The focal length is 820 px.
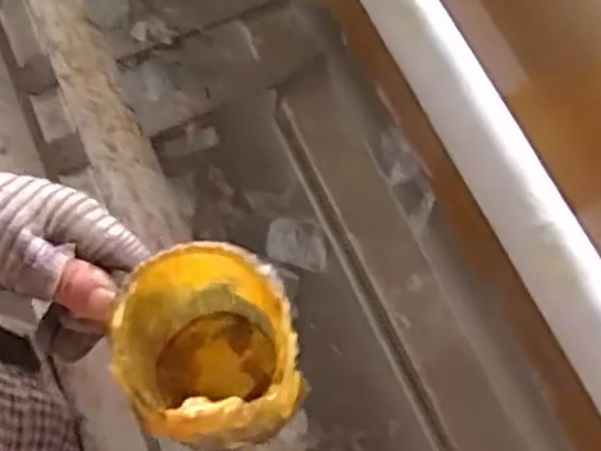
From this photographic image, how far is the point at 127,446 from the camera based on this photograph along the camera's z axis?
2.245 feet

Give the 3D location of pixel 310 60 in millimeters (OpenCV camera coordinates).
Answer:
(17, -281, 1381)

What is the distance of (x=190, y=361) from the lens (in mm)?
456

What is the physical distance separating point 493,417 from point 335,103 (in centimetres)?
56.5

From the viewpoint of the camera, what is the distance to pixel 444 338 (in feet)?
4.06

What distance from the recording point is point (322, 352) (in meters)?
1.33

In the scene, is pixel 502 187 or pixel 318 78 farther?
pixel 318 78

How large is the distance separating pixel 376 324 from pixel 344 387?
11.4 centimetres

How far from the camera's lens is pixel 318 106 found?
1.38m

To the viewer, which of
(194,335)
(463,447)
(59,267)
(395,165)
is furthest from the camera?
(395,165)

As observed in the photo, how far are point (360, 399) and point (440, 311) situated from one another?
0.19 m

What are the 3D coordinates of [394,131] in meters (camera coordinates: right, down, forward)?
(0.155, -0.156, 1.339)

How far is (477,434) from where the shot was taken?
1.20 metres

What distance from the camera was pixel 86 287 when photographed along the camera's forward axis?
1.282 ft

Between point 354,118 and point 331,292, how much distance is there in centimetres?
29.3

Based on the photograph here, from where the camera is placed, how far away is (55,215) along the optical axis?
400 millimetres

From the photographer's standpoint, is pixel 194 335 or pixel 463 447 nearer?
pixel 194 335

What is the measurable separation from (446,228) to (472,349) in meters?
0.20

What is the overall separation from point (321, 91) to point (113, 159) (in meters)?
0.82

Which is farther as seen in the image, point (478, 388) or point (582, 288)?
point (478, 388)

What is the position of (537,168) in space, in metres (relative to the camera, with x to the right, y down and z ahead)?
(0.127, -0.030, 0.431)

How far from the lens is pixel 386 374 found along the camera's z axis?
127.8 cm

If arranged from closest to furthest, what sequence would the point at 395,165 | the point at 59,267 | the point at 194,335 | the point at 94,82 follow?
the point at 59,267, the point at 194,335, the point at 94,82, the point at 395,165
